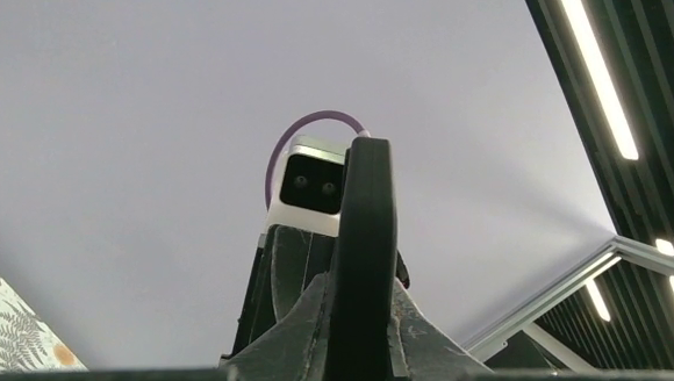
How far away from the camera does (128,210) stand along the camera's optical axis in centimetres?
80.8

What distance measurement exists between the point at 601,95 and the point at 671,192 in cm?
64.9

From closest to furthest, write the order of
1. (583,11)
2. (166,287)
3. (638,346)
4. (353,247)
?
(353,247) < (166,287) < (583,11) < (638,346)

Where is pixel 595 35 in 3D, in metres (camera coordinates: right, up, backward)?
(1.306, 0.783, -2.478)

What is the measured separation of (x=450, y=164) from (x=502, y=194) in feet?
0.399

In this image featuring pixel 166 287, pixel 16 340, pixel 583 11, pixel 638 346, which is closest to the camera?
pixel 16 340

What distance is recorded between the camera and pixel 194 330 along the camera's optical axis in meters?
0.861

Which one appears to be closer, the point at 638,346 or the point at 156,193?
the point at 156,193

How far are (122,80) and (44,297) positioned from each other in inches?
14.34

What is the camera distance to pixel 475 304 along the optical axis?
94.2cm

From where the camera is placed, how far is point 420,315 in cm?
10.4

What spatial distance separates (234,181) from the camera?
828 millimetres

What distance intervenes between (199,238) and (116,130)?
20.7cm

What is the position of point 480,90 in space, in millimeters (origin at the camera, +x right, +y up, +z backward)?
(250, 174, -863)

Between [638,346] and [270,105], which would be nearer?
[270,105]

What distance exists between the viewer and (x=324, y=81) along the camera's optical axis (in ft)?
2.691

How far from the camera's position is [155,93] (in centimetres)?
78.5

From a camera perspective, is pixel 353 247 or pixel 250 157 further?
pixel 250 157

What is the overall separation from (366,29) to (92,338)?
67.4cm

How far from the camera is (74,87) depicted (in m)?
0.766

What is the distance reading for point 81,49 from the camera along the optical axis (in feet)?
2.488

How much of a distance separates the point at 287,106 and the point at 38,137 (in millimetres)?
370

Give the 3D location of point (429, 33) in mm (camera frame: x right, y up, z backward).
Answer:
(154, 259, -832)
